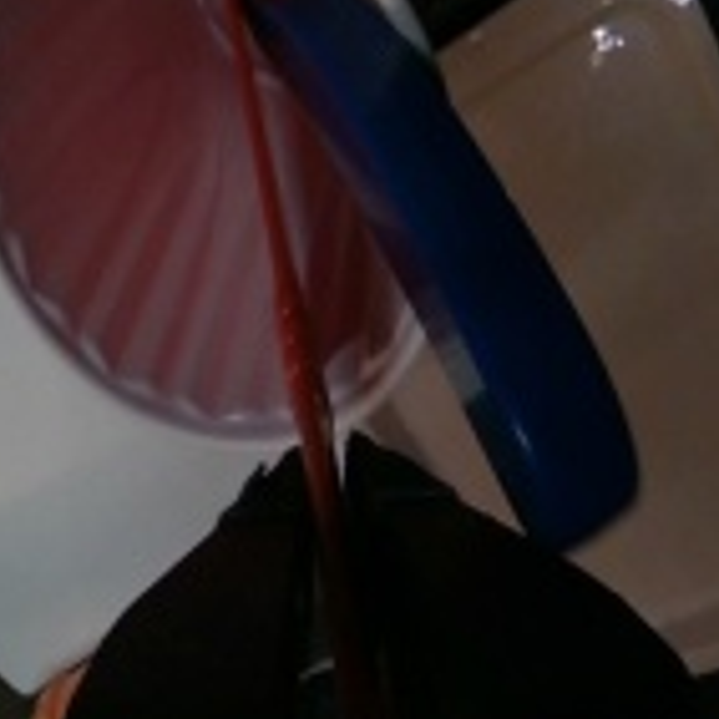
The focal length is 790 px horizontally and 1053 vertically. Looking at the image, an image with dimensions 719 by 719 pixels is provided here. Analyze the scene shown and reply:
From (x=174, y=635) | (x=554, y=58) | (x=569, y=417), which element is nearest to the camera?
(x=174, y=635)

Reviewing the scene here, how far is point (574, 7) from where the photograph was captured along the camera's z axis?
0.733ft

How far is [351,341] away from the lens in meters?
0.169

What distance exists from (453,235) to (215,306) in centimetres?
9.3

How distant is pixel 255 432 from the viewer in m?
0.176

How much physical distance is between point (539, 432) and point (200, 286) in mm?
109

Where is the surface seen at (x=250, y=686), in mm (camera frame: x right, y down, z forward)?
(-11, 24, 75)

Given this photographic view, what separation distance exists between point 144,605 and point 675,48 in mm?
196

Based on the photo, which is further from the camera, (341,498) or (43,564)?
(43,564)

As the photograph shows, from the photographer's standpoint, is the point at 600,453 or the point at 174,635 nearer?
the point at 174,635

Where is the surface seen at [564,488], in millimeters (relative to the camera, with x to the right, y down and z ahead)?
(26, 12, 103)

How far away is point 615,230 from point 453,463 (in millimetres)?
94

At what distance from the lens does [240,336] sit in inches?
7.35

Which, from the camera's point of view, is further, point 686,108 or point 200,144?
point 686,108

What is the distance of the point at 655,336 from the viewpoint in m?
0.271

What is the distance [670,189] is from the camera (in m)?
0.245

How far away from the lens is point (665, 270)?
0.849 feet

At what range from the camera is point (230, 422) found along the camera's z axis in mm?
178

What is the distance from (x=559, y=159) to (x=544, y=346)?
15.2cm

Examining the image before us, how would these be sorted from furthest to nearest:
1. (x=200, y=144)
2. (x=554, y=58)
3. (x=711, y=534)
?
(x=711, y=534)
(x=554, y=58)
(x=200, y=144)

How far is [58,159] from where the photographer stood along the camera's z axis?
17.5 centimetres

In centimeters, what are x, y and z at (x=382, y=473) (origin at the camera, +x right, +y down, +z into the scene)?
(0.3, 1.3, 12.5)

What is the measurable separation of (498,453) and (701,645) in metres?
0.258
